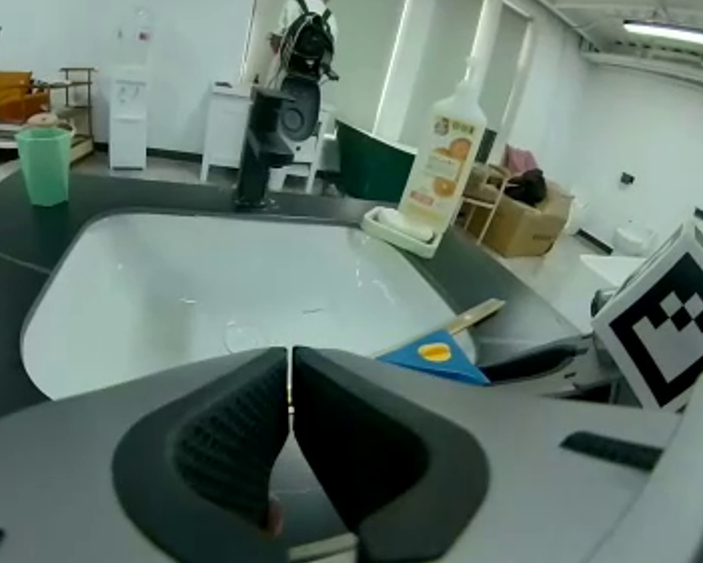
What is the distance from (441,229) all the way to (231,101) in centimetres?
219.5

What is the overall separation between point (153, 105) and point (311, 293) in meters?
2.891

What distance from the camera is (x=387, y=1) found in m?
2.323

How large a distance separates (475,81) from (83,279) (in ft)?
2.074

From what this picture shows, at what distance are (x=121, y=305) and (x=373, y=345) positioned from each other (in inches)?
10.26

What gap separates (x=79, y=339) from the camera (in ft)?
0.656

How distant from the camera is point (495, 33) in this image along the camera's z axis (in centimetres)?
284.8

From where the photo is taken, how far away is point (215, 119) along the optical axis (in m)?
1.998

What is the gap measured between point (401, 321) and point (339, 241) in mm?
165

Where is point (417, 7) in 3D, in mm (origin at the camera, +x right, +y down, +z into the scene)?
(867, -2844, 2416)

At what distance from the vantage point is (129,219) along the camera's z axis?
0.331m

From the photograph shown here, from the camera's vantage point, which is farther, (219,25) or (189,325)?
(219,25)

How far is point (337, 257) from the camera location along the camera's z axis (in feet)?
1.447

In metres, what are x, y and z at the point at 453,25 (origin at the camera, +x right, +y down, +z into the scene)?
(1.351, -2.851, 2.700)

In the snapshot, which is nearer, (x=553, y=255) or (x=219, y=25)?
(x=219, y=25)

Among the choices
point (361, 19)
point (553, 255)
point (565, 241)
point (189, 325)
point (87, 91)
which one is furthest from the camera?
point (565, 241)

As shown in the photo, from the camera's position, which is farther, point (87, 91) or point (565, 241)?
point (565, 241)

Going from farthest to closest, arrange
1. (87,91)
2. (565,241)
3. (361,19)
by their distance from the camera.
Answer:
1. (565,241)
2. (361,19)
3. (87,91)

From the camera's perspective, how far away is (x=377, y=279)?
1.393 ft

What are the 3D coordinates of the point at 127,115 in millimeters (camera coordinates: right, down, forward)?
(-1806, -1280, 1757)

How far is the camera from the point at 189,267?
0.326 meters

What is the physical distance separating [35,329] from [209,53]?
9.514 ft

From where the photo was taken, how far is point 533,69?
328.9 centimetres
